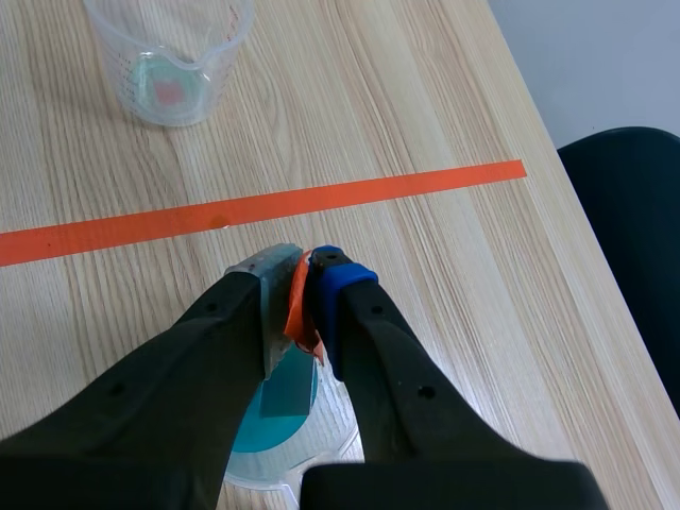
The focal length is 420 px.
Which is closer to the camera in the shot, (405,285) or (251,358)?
(251,358)

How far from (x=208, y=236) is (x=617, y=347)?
400mm

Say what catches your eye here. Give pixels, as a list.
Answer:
- beaker [282, 440]

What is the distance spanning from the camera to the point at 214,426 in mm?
82

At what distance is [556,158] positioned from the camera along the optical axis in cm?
46.2

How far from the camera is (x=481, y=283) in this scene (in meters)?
0.367

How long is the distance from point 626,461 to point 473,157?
1.026ft

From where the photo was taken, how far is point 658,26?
0.778 m

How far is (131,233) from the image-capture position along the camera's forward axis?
0.877 ft

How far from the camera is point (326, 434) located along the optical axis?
0.278 metres

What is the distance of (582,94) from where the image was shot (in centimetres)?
94.5

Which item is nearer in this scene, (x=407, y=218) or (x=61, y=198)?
(x=61, y=198)

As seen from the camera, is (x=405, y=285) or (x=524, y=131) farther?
(x=524, y=131)

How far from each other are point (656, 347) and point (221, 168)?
0.482m

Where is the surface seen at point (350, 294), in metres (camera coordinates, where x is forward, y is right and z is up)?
(0.099, 0.001, -0.010)

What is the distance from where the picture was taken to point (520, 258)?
1.291 ft

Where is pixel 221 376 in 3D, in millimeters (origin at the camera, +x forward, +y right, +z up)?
(85, -26, -25)

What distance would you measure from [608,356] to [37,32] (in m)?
0.547
